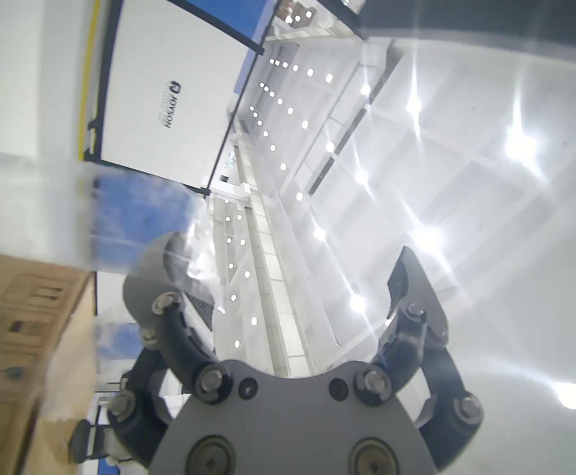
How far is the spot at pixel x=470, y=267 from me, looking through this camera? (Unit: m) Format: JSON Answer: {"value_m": 3.23}
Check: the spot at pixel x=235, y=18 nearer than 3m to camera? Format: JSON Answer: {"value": true}
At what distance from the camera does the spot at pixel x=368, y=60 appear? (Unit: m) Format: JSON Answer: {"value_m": 5.04}
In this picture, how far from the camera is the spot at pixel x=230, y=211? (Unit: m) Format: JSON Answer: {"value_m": 8.34}
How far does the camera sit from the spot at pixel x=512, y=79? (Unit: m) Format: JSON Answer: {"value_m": 2.90}
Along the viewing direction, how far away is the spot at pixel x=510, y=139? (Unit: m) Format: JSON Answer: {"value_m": 2.95}
